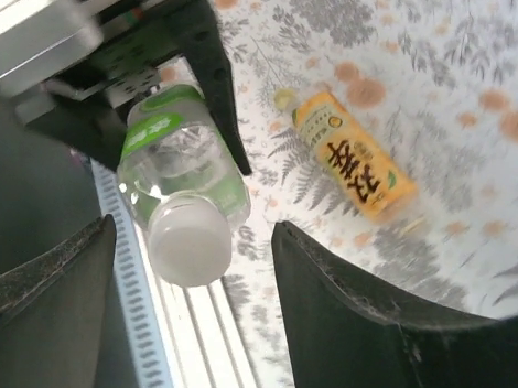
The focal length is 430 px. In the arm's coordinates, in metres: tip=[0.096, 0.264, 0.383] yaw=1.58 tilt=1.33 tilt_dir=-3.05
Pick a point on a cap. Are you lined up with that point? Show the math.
Cap: pixel (190, 254)
Spot straight below the gripper: (206, 241)
Gap right in the picture ≈ -0.007 m
Gap up in the picture ≈ -0.004 m
Picture right, in the arm's axes = (cos(yaw), sin(yaw)) = (cos(1.58), sin(1.58)) = (-0.009, 1.000)
Picture up, in the arm's axes = (-sin(yaw), cos(yaw)) = (-1.000, -0.009)
Move = gap right × picture right + gap up × picture up = -0.007 × (-0.009, 1.000) + (-0.004) × (-1.000, -0.009) = (0.004, -0.007) m
Target = tip + move = (0.096, 0.264) + (0.004, -0.007) = (0.100, 0.257) m
Length of the move = √(0.004² + (-0.007)²) = 0.008 m
Lined up (within 0.02 m)? 0.008 < 0.02, so yes
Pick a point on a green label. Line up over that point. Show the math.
Green label: pixel (150, 129)
Spot straight below the gripper: (206, 241)
Gap right in the picture ≈ -0.037 m
Gap up in the picture ≈ 0.069 m
Picture right, in the arm's axes = (cos(yaw), sin(yaw)) = (cos(1.58), sin(1.58)) = (-0.009, 1.000)
Picture up, in the arm's axes = (-sin(yaw), cos(yaw)) = (-1.000, -0.009)
Move = gap right × picture right + gap up × picture up = -0.037 × (-0.009, 1.000) + 0.069 × (-1.000, -0.009) = (-0.069, -0.038) m
Target = tip + move = (0.096, 0.264) + (-0.069, -0.038) = (0.027, 0.226) m
Length of the move = √((-0.069)² + (-0.038)²) = 0.079 m
Lined up already (within 0.02 m)? 0.079 ≥ 0.02, so no
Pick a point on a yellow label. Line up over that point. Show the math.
Yellow label: pixel (374, 182)
Spot straight below the gripper: (206, 241)
Gap right in the picture ≈ 0.093 m
Gap up in the picture ≈ 0.139 m
Picture right, in the arm's axes = (cos(yaw), sin(yaw)) = (cos(1.58), sin(1.58)) = (-0.009, 1.000)
Picture up, in the arm's axes = (-sin(yaw), cos(yaw)) = (-1.000, -0.009)
Move = gap right × picture right + gap up × picture up = 0.093 × (-0.009, 1.000) + 0.139 × (-1.000, -0.009) = (-0.140, 0.092) m
Target = tip + move = (0.096, 0.264) + (-0.140, 0.092) = (-0.044, 0.356) m
Length of the move = √((-0.140)² + 0.092²) = 0.168 m
Lined up already (within 0.02 m)? 0.168 ≥ 0.02, so no
